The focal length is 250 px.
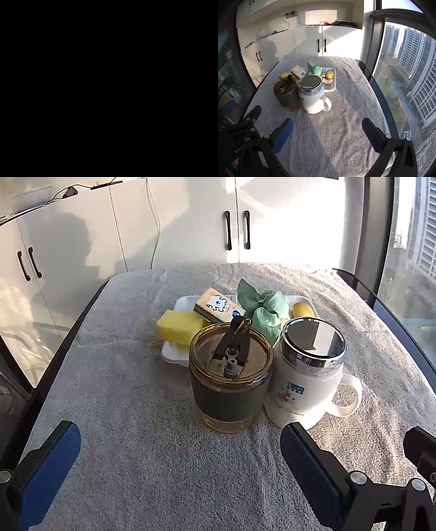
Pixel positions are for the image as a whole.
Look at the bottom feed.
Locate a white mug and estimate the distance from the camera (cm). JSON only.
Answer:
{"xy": [306, 375], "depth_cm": 24.0}

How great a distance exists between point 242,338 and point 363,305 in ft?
1.448

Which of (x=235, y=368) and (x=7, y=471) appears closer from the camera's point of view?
(x=7, y=471)

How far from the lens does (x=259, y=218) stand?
2.289 feet

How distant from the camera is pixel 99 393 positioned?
34.6 centimetres

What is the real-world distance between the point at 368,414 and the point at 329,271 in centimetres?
51.8

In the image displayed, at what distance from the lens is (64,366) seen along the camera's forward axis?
0.391 metres

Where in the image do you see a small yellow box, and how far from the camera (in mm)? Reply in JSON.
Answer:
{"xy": [218, 304], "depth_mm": 395}

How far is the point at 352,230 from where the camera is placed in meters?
0.721

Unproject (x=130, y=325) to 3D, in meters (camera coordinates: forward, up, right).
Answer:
(0.479, 0.057, -0.177)

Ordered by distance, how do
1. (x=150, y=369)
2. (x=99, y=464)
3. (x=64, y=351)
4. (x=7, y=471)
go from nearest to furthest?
(x=7, y=471) < (x=99, y=464) < (x=150, y=369) < (x=64, y=351)

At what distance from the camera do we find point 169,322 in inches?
15.11

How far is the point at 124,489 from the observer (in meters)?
0.239

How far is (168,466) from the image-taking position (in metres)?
0.265

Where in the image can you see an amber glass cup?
[229,375]

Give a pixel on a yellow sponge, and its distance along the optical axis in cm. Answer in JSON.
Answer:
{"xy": [177, 328], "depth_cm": 37.7}

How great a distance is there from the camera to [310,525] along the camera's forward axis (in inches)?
8.10

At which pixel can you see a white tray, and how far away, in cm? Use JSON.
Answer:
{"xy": [171, 352], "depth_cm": 37.6}

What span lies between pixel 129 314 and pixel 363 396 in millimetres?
479

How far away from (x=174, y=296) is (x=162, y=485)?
42.6 centimetres

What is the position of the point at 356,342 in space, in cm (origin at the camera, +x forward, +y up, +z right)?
(42.6, 2.1, 27.0)

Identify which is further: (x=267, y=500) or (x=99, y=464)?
(x=99, y=464)

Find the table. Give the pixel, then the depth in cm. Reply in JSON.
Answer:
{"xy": [173, 520], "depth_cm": 21.5}
